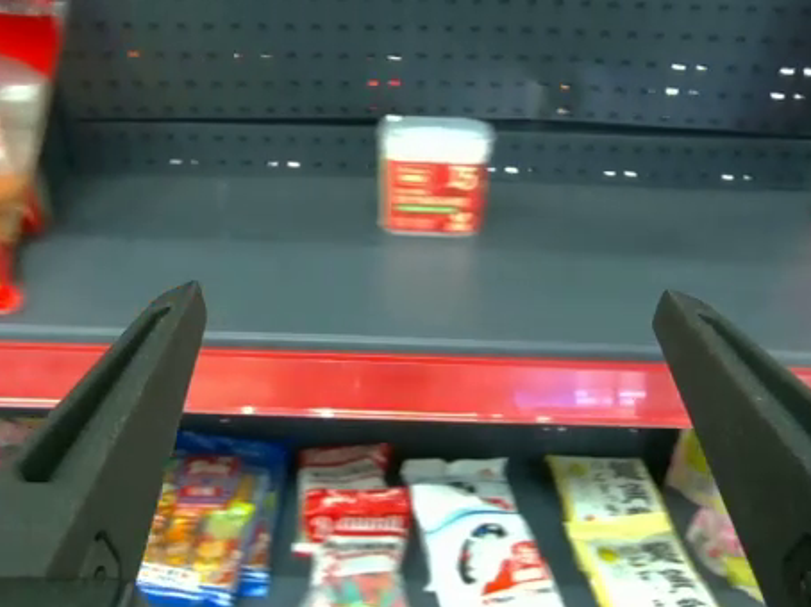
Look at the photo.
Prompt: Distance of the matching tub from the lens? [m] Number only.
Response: 0.465

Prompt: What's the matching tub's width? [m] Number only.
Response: 0.086

